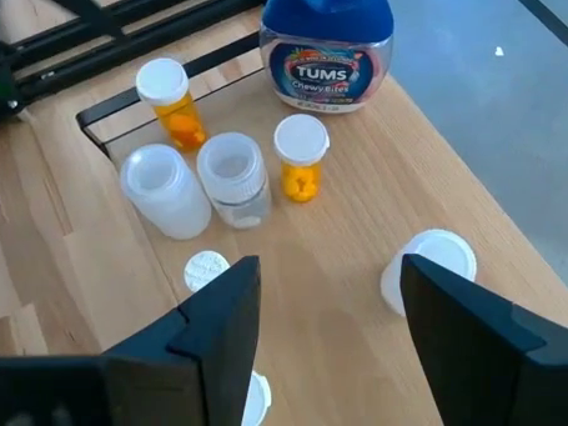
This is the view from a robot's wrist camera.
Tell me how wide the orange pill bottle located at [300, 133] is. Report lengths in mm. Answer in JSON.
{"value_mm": 22}
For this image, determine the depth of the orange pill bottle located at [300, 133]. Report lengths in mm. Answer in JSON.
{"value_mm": 200}
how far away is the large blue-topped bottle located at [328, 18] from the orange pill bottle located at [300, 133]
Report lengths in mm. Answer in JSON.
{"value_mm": 59}
